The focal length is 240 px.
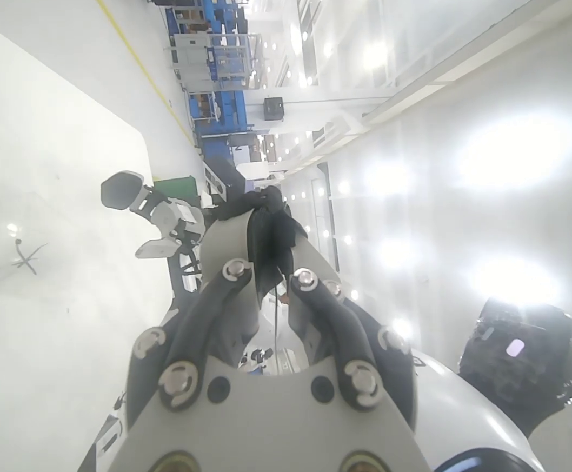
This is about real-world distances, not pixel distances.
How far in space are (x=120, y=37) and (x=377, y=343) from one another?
11.495ft

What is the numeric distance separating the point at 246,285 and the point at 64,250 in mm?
431

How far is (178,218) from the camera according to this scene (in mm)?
321

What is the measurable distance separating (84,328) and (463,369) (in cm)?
74.2

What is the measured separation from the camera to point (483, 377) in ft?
1.704

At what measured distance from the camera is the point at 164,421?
55 millimetres

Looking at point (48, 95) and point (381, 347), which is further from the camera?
point (48, 95)

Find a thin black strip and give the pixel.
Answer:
(276, 313)

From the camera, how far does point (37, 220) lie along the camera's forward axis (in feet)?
1.052

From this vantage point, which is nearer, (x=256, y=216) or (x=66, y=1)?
(x=256, y=216)

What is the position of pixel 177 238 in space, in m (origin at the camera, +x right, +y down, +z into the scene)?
(-0.150, 0.001, 0.325)

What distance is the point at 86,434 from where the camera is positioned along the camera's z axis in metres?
0.372

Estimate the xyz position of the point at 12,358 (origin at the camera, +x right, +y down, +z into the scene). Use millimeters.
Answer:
(-306, 135, 269)

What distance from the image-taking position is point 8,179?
28.2cm

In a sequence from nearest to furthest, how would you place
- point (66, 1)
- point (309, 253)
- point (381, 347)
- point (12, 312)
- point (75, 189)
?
point (381, 347) < point (309, 253) < point (12, 312) < point (75, 189) < point (66, 1)

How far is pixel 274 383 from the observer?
6.3cm

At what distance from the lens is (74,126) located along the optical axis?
42.0cm

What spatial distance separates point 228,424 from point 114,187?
329 mm
